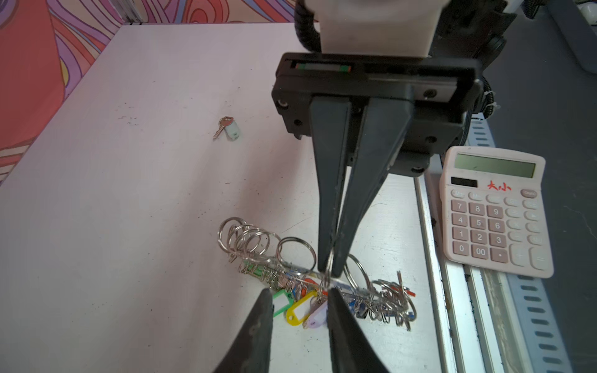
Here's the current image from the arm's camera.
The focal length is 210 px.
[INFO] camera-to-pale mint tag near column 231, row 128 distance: 384 millimeters
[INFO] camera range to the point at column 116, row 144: 395 millimeters
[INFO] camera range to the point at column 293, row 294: 267 millimeters
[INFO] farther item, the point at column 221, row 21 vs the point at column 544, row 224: The point at column 221, row 21
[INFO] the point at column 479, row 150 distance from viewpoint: 284 millimeters
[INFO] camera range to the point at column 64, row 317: 275 millimeters
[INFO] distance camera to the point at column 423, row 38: 94 millimeters
